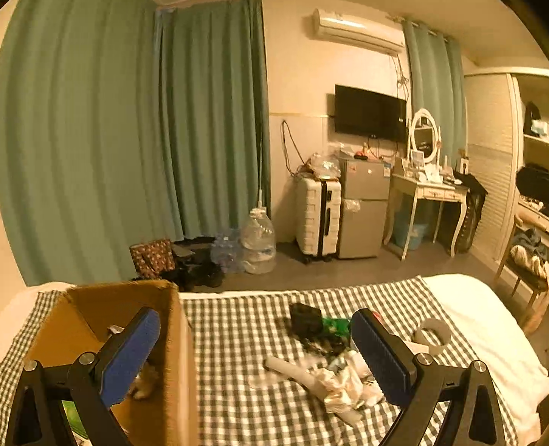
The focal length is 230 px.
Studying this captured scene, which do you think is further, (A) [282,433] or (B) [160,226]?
(B) [160,226]

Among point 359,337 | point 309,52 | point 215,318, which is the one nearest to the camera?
point 359,337

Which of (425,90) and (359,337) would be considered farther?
(425,90)

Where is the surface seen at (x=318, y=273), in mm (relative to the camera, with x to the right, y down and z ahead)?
(327, 363, 1664)

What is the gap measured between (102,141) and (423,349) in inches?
59.13

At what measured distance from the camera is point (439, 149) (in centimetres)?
179.4

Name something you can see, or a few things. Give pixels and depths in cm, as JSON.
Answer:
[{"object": "cardboard box", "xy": [173, 347], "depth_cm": 21.2}]

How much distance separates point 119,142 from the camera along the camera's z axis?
1.125 metres

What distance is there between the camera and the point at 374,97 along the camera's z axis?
1.665m

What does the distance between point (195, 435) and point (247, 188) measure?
1.924 m

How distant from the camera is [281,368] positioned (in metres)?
0.319

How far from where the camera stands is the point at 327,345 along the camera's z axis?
14.49 inches

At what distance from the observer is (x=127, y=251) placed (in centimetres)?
124.1

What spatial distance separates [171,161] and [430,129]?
2399 mm

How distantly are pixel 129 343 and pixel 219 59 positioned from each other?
2.156 meters

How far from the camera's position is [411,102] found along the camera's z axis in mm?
1744

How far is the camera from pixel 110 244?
1041mm

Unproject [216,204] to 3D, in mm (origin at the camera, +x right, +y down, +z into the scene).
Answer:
(-517, -171, 2026)
